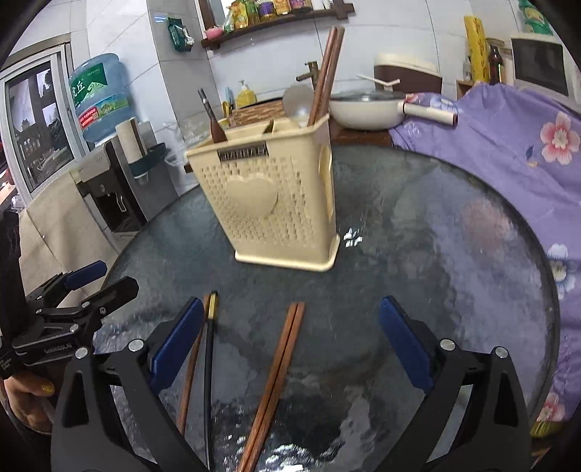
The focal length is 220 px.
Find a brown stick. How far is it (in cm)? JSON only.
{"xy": [184, 403], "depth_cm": 14.7}
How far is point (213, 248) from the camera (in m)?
0.33
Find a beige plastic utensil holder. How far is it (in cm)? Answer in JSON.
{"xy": [269, 190], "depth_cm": 20.0}
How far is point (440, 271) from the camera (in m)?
0.21
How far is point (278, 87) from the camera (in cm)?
96.0
